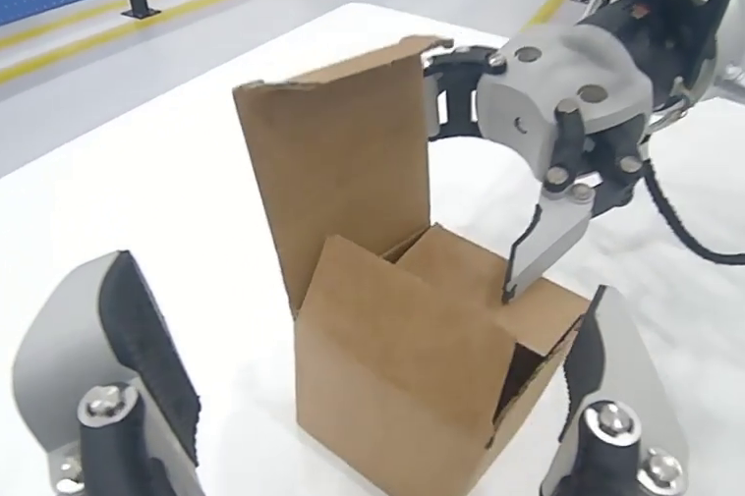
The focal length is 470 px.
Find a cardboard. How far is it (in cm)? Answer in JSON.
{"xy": [419, 374], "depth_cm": 15.6}
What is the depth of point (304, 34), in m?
0.577
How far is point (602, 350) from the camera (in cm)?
10.5
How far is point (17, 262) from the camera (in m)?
0.284
